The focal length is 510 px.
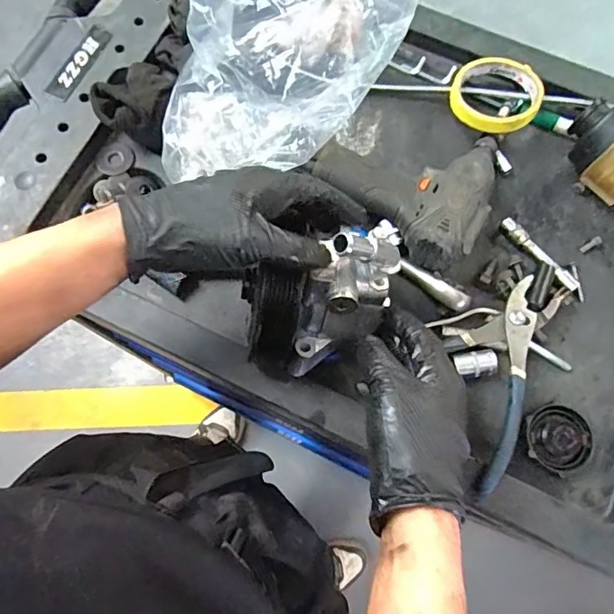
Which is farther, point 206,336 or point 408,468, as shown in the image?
point 206,336

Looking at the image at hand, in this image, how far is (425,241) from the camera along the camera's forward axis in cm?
45.8

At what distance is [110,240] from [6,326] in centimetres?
8.3

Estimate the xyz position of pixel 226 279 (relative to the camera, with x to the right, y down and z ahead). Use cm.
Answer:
(-7.9, -2.7, 50.3)

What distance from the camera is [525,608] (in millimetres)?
1247

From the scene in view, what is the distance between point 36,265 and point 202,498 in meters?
0.22

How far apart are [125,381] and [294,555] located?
110.1 cm

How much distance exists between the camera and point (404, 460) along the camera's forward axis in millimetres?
302

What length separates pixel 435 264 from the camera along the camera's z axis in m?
0.47

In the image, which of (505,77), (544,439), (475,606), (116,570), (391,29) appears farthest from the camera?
(475,606)

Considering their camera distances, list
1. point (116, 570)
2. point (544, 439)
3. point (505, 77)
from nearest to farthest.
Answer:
point (116, 570), point (544, 439), point (505, 77)

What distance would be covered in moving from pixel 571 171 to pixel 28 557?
1.853ft

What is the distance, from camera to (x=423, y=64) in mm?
579

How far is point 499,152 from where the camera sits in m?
0.53

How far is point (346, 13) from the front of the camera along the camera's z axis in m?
0.50

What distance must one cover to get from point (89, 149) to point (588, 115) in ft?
1.62

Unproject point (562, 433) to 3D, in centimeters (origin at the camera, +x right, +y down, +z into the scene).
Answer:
(22.0, 11.0, 44.3)

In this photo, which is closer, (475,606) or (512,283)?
(512,283)

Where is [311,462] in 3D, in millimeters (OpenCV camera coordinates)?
(12, 376, 1237)

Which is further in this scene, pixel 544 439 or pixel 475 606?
pixel 475 606

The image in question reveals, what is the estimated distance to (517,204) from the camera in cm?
53.2

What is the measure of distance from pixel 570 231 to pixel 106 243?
1.440 ft

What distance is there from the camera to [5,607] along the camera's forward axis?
20.4 centimetres
